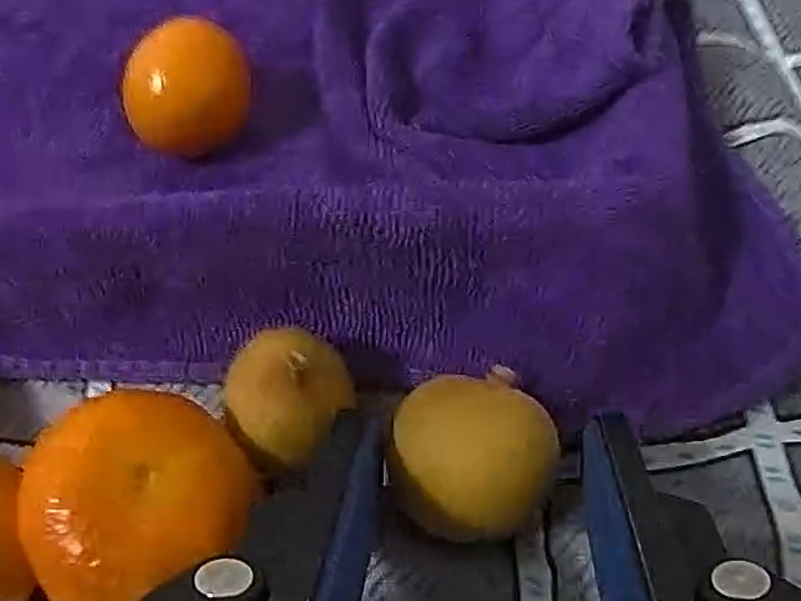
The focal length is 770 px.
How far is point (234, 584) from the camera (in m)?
0.07
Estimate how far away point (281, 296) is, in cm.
12.9
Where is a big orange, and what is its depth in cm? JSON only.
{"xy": [136, 484], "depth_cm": 9.9}
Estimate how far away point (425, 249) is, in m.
0.12
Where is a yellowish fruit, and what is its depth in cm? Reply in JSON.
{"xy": [469, 445], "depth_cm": 10.5}
